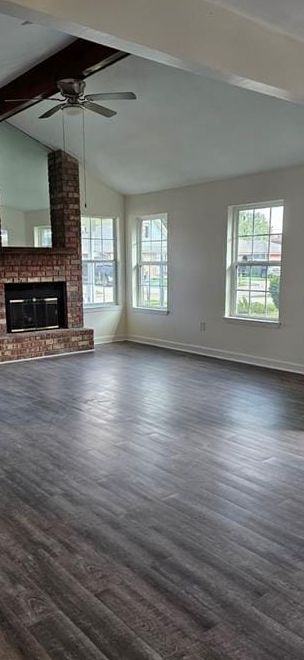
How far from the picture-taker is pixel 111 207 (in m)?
8.46

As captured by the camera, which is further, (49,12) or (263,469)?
(263,469)

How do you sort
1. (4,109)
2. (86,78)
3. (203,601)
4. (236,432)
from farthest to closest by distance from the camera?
1. (4,109)
2. (86,78)
3. (236,432)
4. (203,601)

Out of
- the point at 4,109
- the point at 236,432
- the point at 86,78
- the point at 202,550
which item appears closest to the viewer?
the point at 202,550

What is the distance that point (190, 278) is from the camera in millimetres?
7565

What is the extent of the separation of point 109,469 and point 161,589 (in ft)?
4.16

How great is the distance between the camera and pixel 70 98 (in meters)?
4.74

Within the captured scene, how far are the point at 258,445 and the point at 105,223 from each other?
5.72 m

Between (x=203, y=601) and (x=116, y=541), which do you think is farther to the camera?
(x=116, y=541)

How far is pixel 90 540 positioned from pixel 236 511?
2.70 feet

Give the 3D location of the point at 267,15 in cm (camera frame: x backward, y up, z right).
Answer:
(-290, 177, 65)

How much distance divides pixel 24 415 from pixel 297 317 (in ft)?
11.4

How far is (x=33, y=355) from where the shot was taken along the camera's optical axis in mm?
7179

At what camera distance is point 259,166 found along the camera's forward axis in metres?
6.24

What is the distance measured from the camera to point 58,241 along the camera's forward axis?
7.79 meters

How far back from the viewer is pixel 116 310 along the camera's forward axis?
8.80m

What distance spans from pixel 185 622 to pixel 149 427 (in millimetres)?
2314

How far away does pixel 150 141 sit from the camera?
6572 millimetres

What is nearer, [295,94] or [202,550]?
[202,550]

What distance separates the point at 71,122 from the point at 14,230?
174cm

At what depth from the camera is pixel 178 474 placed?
324 centimetres

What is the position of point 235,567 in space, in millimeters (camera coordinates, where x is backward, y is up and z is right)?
(-2241, -1076, 378)

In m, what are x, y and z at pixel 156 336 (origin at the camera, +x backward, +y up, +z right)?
(-8.32, -0.11, 0.07)
